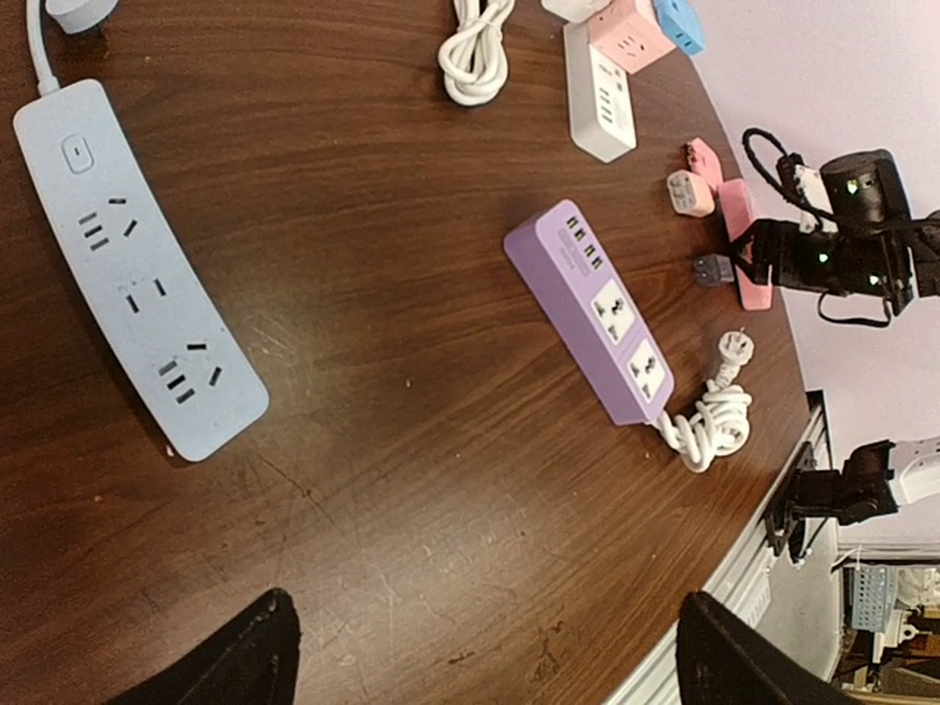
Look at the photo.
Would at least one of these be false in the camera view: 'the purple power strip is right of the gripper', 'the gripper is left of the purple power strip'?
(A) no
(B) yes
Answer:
A
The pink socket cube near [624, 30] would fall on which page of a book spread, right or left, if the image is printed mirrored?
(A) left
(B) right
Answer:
A
